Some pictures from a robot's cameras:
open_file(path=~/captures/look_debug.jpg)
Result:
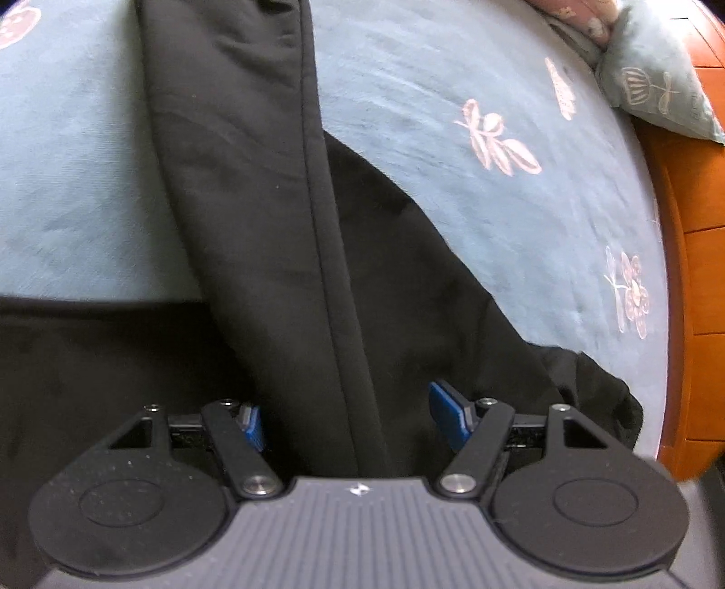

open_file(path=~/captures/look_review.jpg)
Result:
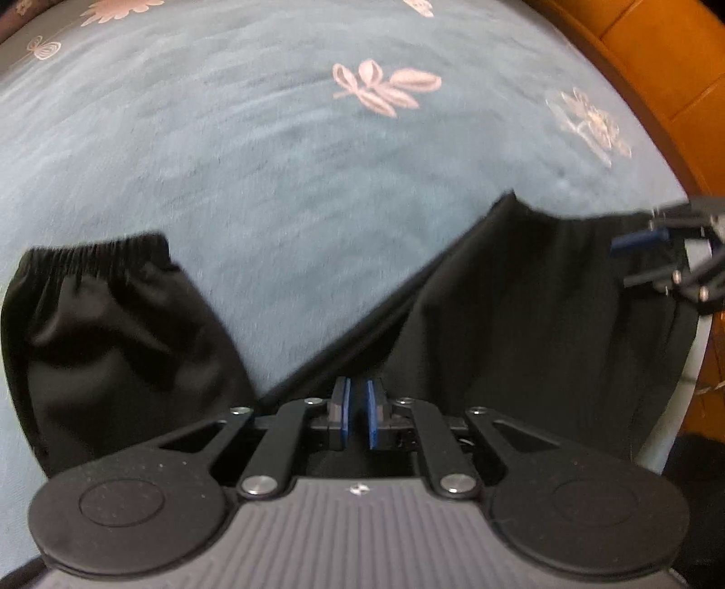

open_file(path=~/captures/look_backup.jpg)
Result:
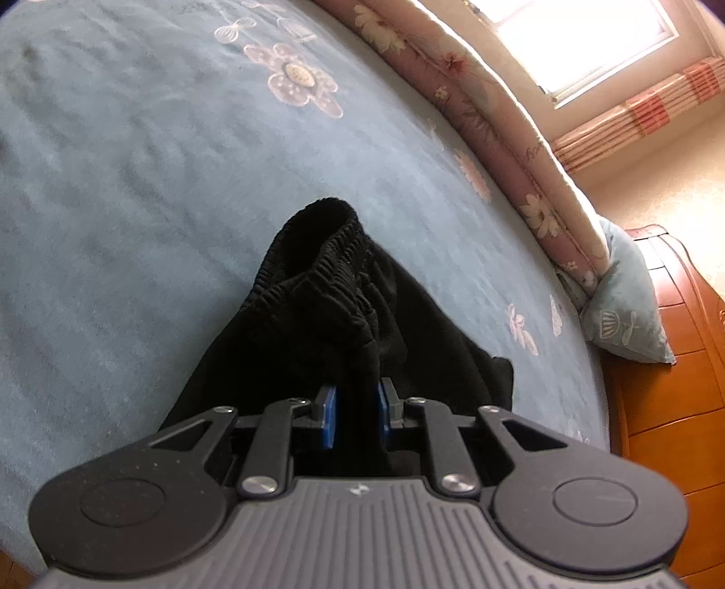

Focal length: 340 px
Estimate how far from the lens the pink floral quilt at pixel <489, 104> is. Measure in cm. That's 74.0 centimetres.
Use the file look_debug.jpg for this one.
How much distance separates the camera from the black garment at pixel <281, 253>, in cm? 12.7 centimetres or so.
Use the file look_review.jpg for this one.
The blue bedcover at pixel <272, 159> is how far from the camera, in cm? The camera is 19.9 centimetres from the blue bedcover at pixel <272, 159>.
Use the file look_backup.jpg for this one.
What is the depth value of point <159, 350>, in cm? 16.9 centimetres, roughly.
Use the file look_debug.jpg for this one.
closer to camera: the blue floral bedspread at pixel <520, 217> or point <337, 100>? Point <337, 100> is closer.
